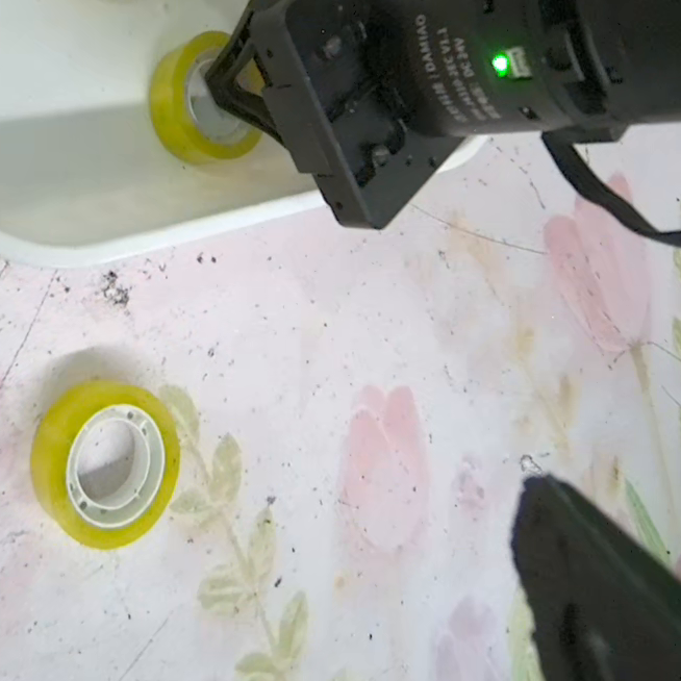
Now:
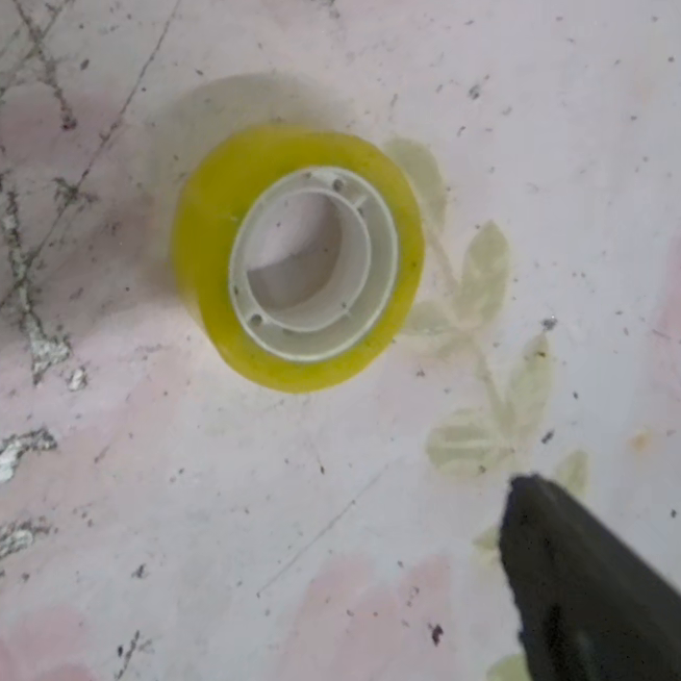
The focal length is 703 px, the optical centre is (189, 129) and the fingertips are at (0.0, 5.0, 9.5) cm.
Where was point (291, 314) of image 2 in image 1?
[105, 500]
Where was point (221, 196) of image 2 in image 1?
[60, 427]
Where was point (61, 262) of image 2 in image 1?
out of view
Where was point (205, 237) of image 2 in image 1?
[50, 454]
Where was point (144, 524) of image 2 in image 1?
[10, 666]
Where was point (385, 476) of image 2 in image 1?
[172, 619]
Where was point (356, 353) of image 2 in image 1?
[144, 520]
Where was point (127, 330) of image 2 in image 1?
[3, 521]
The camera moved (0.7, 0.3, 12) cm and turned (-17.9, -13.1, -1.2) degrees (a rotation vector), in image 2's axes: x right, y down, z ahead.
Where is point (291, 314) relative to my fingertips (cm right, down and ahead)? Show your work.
Same point in image 1: (105, 500)
Lens distortion: small, but non-square pixels can throw off triangulation
Depth by eye ≈ 14.6 cm
Right of the camera ≈ 2.1 cm
Down from the camera ≈ 3.6 cm
From the fingertips = (right, down, depth) − fingertips = (2.1, 3.6, 14.6) − (0.0, 5.0, 9.5) = (2.1, -1.4, 5.1) cm
If I closed now, would that point be between the fingertips? no
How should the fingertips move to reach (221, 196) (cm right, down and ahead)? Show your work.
Same point in image 1: (60, 427)
Lens distortion: small
With the camera's turn undone = (60, 427) rotated by (17.9, 13.1, 1.2) degrees = (223, 187)
Parallax in y = 187 − 196 = -9 px, too small to triangulate
Depth by eye ≈ 13.2 cm
Right of the camera = (x − centre x) × depth / focal length = (221 − 189) × 13.2 / 703 = 0.6 cm
Down from the camera = (y − centre y) × depth / focal length = (196 − 129) × 13.2 / 703 = 1.3 cm
From the fingertips = (right, down, depth) − fingertips = (0.6, 1.3, 13.2) − (0.0, 5.0, 9.5) = (0.6, -3.7, 3.7) cm
If I closed now, would that point be between the fingertips? no
